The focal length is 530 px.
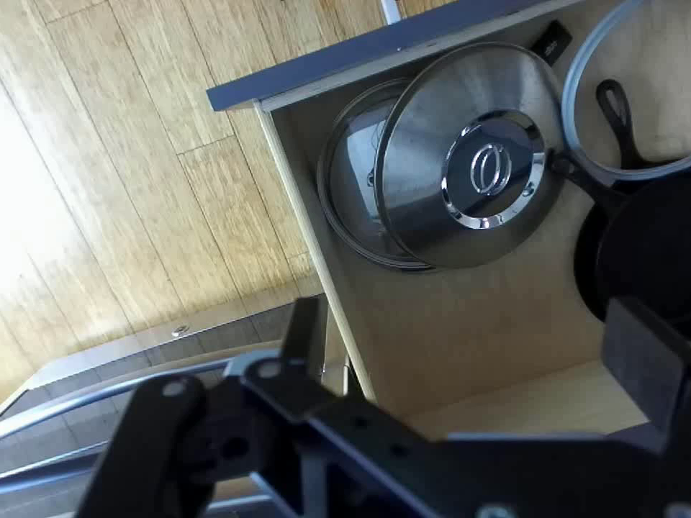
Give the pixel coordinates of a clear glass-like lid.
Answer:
[658, 168]

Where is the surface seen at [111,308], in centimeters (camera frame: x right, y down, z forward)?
(-57.8, 12.2, 131.8)

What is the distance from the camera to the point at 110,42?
113.0 cm

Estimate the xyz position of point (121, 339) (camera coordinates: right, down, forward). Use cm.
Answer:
(-55.9, 20.1, 133.0)

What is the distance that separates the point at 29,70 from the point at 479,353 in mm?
1094

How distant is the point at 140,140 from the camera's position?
3.910 ft

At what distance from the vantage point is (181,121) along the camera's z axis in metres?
1.178

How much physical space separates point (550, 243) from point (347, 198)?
0.277 m

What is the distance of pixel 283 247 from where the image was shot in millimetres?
1269

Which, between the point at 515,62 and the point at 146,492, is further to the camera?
the point at 515,62

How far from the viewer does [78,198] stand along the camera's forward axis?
4.038 feet

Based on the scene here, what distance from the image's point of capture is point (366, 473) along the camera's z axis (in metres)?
0.081

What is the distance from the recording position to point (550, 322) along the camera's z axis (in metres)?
0.730

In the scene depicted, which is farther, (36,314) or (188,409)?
(36,314)

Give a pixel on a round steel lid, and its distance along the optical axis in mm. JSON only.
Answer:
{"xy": [421, 180], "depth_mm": 617}

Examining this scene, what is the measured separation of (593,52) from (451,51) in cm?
17.9

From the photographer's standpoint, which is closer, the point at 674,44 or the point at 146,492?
the point at 146,492

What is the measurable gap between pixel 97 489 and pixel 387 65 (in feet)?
1.514

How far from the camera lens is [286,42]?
112.4 centimetres
